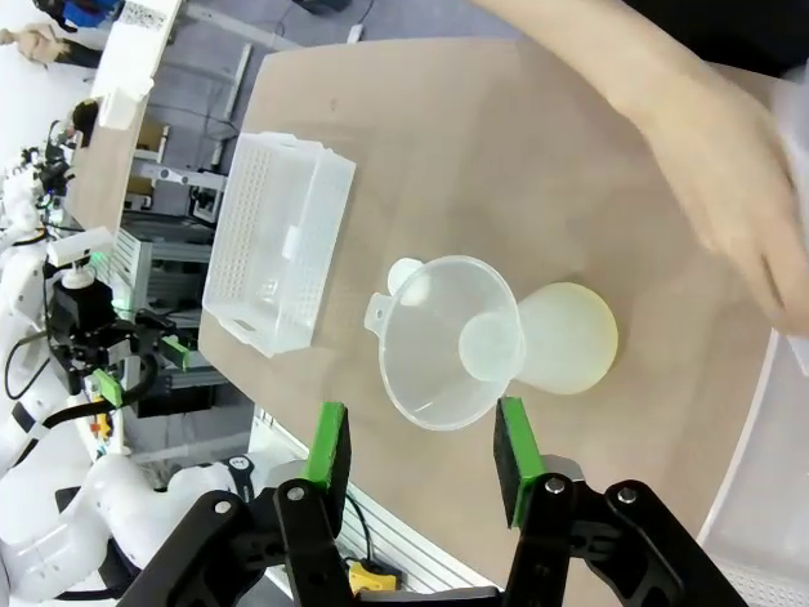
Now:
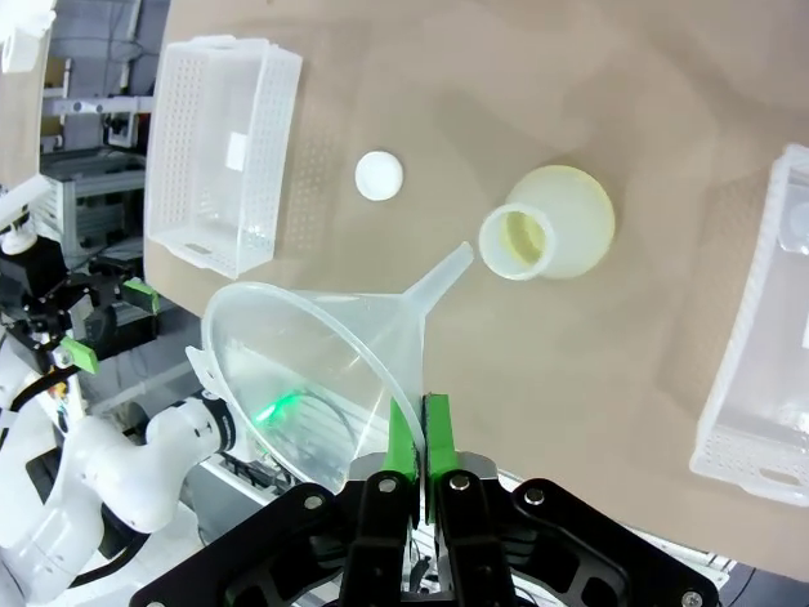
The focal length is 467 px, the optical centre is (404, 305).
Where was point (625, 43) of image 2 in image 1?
[641, 162]
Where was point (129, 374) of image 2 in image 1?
[177, 435]
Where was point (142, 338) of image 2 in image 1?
[197, 405]
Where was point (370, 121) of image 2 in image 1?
[407, 229]
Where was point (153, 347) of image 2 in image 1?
[206, 416]
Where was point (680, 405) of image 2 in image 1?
hidden
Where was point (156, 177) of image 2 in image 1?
[218, 253]
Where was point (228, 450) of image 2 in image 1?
hidden
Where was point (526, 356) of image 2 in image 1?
hidden
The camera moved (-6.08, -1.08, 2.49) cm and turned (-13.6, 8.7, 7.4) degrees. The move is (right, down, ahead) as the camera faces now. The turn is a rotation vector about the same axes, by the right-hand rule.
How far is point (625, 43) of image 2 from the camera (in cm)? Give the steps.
In image 1: (641, 162)
Lens distortion: too large to triangulate
Depth ≈ 34.6 cm
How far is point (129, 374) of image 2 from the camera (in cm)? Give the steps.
In image 1: (177, 435)
Lens distortion: too large to triangulate
Depth ≈ 268.7 cm
